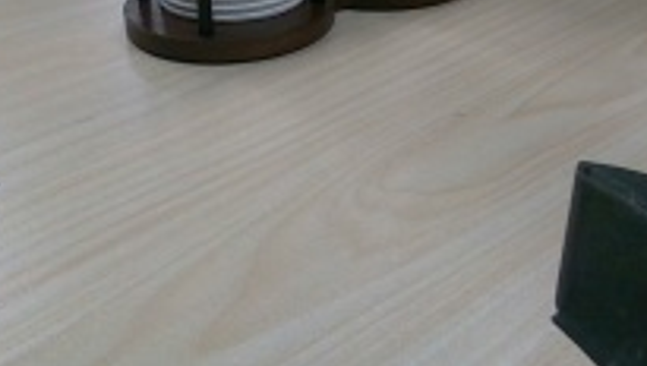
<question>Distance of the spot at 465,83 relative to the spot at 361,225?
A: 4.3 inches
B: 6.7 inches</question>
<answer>A</answer>
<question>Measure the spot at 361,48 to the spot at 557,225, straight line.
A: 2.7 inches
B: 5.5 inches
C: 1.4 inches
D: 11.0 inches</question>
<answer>B</answer>
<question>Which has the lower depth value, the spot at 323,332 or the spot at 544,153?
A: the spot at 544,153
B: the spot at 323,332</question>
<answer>B</answer>
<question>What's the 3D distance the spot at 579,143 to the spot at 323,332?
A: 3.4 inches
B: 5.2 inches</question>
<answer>B</answer>
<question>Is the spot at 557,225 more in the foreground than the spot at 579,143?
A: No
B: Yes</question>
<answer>B</answer>
